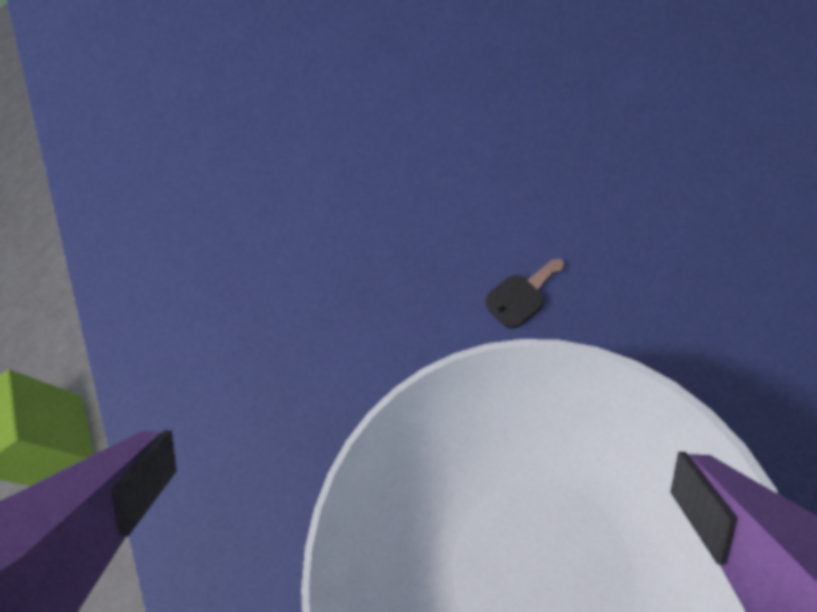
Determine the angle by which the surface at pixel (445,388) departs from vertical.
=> 32°
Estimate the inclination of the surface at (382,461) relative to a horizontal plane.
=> 54°
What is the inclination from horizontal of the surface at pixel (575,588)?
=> 0°
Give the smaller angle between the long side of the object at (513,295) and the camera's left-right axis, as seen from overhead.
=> 35°
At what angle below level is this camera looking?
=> 56°
